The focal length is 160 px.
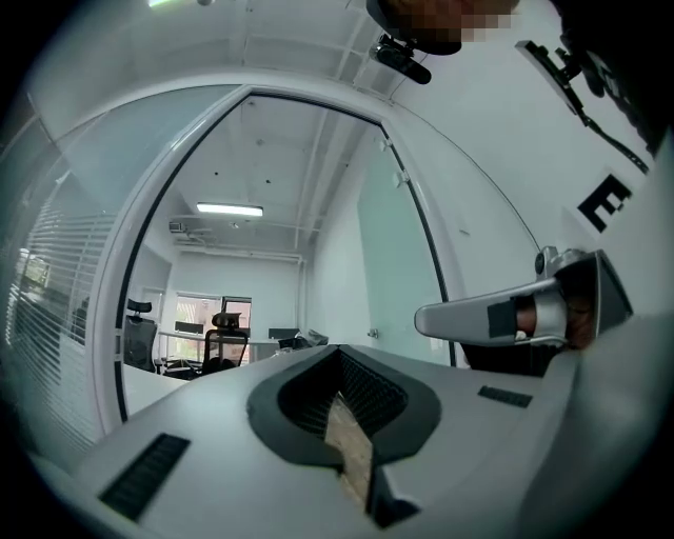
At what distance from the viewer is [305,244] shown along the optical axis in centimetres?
464.9

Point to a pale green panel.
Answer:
[398,263]

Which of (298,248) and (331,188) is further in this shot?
(298,248)

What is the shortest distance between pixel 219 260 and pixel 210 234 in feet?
2.477

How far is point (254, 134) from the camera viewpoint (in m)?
1.857

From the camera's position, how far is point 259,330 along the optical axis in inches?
141.09

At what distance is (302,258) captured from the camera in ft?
13.811

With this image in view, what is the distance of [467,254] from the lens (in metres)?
0.557

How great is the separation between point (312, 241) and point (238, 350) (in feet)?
12.532

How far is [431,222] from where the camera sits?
545mm

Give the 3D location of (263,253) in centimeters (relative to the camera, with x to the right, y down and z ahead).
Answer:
(-191.9, -42.7, 390.4)

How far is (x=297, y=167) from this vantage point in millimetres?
2540

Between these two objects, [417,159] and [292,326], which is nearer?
[417,159]

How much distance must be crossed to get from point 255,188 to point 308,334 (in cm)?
302.6

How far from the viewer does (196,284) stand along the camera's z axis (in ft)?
11.180

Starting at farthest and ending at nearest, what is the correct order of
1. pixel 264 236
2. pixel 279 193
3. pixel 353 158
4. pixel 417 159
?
pixel 264 236 > pixel 279 193 > pixel 353 158 > pixel 417 159

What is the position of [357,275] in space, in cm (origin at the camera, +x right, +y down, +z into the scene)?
(22.7, 6.6, 181.6)

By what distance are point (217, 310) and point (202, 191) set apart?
294.7 cm
